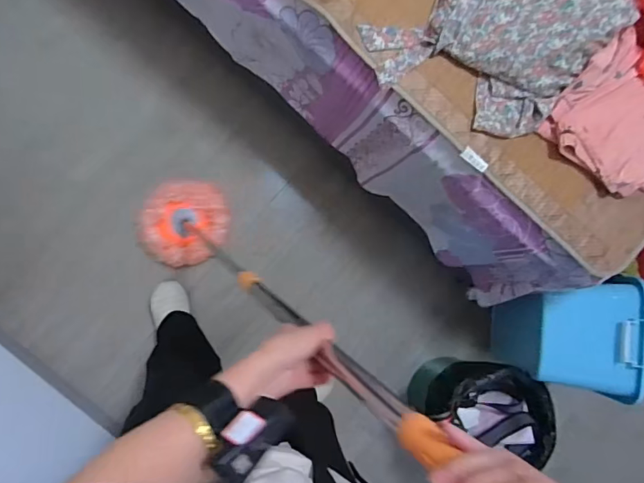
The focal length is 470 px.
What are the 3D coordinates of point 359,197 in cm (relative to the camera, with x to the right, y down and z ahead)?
(9.9, -12.3, 135.7)

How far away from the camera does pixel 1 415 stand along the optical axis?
984 mm

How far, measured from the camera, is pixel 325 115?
1011 millimetres

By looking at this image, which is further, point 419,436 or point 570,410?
point 570,410

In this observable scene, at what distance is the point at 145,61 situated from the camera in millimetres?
1313

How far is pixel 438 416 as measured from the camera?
1.089 meters

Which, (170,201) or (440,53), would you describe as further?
(170,201)

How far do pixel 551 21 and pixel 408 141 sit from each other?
0.926 ft

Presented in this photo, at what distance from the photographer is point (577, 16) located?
792 mm

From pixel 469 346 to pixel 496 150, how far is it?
690 mm

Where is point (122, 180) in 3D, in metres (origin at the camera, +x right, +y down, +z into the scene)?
(-0.593, -0.179, 1.354)

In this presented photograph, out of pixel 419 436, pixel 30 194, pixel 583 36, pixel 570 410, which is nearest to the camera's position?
pixel 419 436

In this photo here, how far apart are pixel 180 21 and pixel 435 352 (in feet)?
3.827

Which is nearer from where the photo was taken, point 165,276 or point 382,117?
point 382,117

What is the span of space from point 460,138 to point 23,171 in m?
1.164

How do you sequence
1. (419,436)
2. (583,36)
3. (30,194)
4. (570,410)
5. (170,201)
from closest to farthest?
(419,436) < (583,36) < (170,201) < (30,194) < (570,410)

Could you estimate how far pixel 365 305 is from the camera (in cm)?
141.7

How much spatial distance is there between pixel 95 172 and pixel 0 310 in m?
0.454

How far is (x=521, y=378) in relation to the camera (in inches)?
45.04

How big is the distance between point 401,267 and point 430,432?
105.1cm

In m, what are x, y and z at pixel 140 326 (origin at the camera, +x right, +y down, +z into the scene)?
(-0.542, 0.251, 1.353)

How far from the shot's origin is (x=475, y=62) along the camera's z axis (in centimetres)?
81.8

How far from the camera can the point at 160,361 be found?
3.496ft
